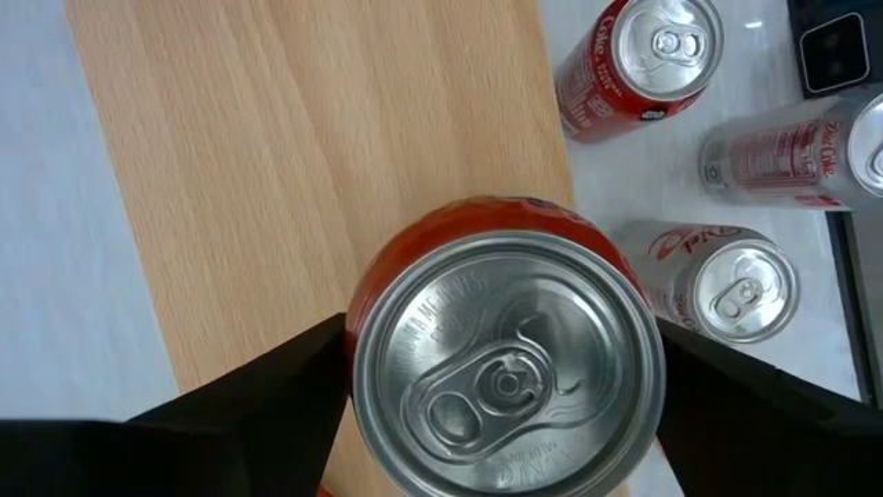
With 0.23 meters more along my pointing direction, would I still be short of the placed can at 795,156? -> nope
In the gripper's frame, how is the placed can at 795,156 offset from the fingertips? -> 180 millimeters right, then 22 millimeters up, then 148 millimeters forward
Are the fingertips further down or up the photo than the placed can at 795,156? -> down
